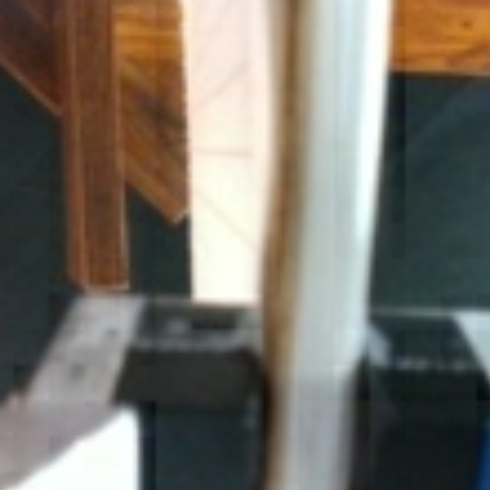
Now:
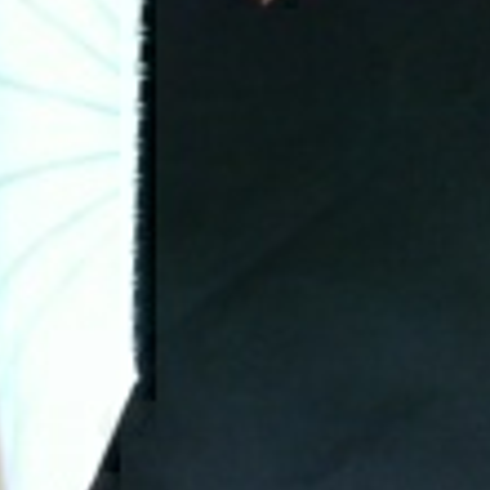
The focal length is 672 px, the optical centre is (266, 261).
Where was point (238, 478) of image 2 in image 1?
out of view
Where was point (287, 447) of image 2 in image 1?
out of view
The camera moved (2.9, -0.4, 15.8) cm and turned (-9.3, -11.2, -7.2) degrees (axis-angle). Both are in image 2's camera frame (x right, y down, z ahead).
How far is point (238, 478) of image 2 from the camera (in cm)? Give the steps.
Same point in image 1: out of view, so can't triangulate
Estimated depth ~ 62.1 cm
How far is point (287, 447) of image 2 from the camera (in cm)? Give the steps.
Same point in image 1: out of view, so can't triangulate
Estimated depth ~ 60.1 cm
